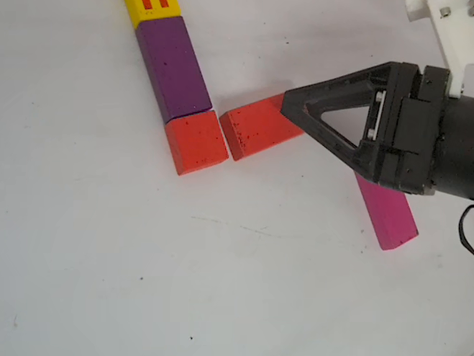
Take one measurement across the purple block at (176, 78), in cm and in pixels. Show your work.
Actual span ≈ 6.0 cm
Edge pixels: (157, 18), (188, 115)
Span in the image = √((188 − 157)² + (115 − 18)²) = 102 px
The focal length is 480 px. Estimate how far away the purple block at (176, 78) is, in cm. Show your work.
Depth = focal length × actual span ÷ span in the image = 480 × 6.0 ÷ 102 = 28.2 cm
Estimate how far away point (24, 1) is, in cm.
27.5
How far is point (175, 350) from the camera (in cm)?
26.8
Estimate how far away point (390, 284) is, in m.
0.35
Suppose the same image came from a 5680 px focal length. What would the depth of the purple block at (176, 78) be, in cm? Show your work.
Depth = focal length × actual span ÷ span in the image = 5680 × 6.0 ÷ 102 = 334.1 cm
